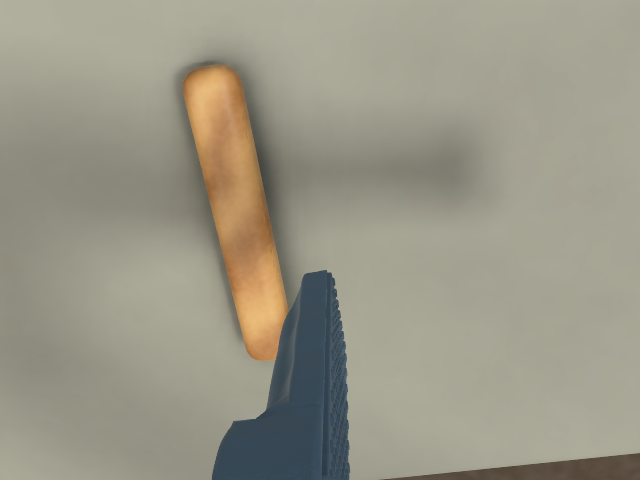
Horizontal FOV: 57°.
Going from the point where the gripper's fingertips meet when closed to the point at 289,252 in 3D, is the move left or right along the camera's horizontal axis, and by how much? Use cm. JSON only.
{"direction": "left", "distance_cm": 2.3}

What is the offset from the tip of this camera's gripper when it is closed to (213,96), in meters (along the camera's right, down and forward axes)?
(-0.052, -0.086, 0.044)

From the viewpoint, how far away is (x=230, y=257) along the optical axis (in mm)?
277

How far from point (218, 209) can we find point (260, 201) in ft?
0.064

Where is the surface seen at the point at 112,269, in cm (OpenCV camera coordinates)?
(-10.7, 1.5, 30.2)

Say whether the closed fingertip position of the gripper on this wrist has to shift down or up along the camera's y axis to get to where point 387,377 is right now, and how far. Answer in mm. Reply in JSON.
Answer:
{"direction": "down", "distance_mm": 51}

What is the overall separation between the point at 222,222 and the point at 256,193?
0.069 ft

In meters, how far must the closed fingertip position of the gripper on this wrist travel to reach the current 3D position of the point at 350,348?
0.121

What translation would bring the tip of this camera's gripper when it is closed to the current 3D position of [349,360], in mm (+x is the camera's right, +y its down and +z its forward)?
(9, 41, 119)

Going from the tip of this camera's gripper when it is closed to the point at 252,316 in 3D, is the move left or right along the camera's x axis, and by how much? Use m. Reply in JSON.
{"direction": "left", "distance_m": 0.041}

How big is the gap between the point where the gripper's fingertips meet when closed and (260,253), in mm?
84

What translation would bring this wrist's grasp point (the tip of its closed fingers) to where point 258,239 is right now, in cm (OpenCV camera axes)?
(-3.6, -2.6, 7.0)

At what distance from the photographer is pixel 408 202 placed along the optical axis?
28.4 centimetres

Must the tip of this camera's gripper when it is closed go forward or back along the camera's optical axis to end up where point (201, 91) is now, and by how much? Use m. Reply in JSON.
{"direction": "forward", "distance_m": 0.043}

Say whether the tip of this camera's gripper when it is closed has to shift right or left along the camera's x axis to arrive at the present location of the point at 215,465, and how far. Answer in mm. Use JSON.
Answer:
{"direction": "left", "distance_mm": 28}

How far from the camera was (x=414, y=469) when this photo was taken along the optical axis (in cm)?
35.1

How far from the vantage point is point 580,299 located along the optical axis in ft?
0.993

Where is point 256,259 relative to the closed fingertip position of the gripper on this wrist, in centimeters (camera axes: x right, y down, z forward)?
(-3.7, -1.6, 7.4)

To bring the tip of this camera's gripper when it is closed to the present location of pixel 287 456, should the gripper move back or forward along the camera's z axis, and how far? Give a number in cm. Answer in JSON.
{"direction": "back", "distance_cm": 8.6}

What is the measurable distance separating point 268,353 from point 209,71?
14.0 centimetres
